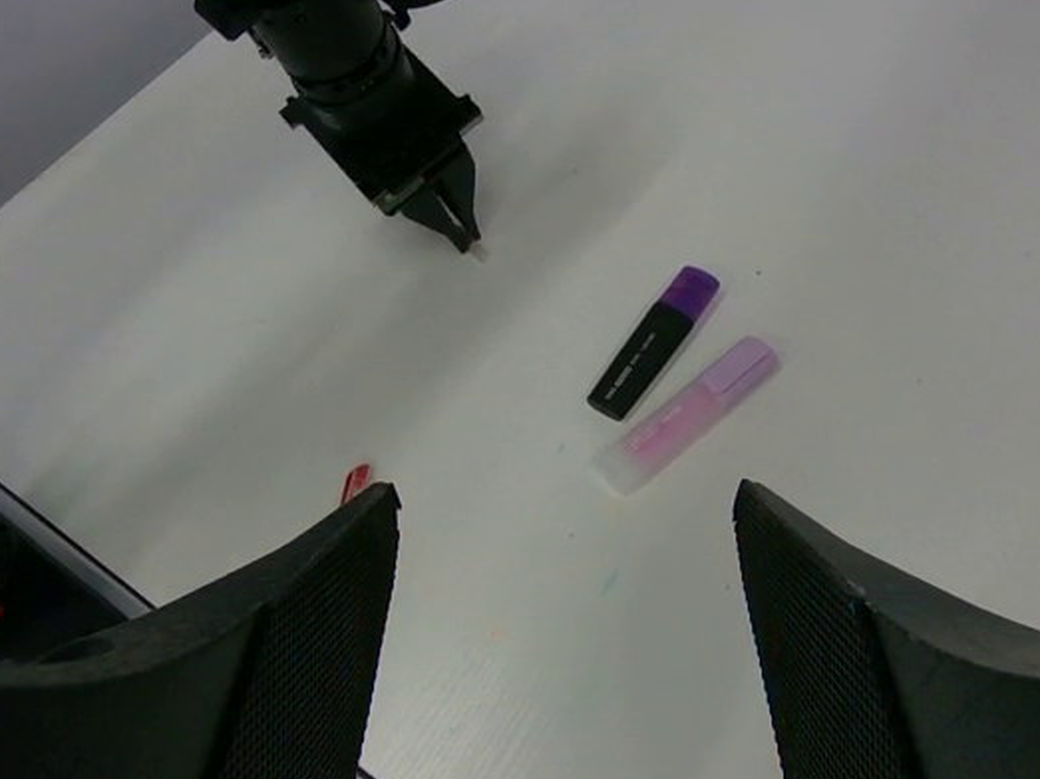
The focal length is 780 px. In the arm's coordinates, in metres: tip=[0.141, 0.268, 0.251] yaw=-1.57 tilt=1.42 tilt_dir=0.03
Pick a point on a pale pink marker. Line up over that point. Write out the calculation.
Pale pink marker: at (659, 442)
Where the gripper would land: (643, 715)
Offset right in the image ≈ 0.016 m
Offset up in the image ≈ 0.133 m
Image right, in the arm's axes = (cos(yaw), sin(yaw)) = (cos(-1.57), sin(-1.57)) = (0.001, -1.000)
Image up, in the arm's axes = (-sin(yaw), cos(yaw)) = (1.000, 0.001)
Move = offset right × image right + offset up × image up = 0.016 × (0.001, -1.000) + 0.133 × (1.000, 0.001) = (0.133, -0.016) m
Target = tip + move = (0.141, 0.268) + (0.133, -0.016) = (0.274, 0.252) m
Distance to move = √(0.133² + (-0.016)²) = 0.134 m
Lined up already (within 0.02 m)? 0.134 ≥ 0.02, so no
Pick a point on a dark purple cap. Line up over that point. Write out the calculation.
Dark purple cap: at (693, 289)
Where the gripper would land: (643, 715)
Offset right in the image ≈ 0.042 m
Offset up in the image ≈ 0.229 m
Image right, in the arm's axes = (cos(yaw), sin(yaw)) = (cos(-1.57), sin(-1.57)) = (0.001, -1.000)
Image up, in the arm's axes = (-sin(yaw), cos(yaw)) = (1.000, 0.001)
Move = offset right × image right + offset up × image up = 0.042 × (0.001, -1.000) + 0.229 × (1.000, 0.001) = (0.229, -0.042) m
Target = tip + move = (0.141, 0.268) + (0.229, -0.042) = (0.370, 0.226) m
Distance to move = √(0.229² + (-0.042)²) = 0.233 m
Lined up already (within 0.02 m)? 0.233 ≥ 0.02, so no
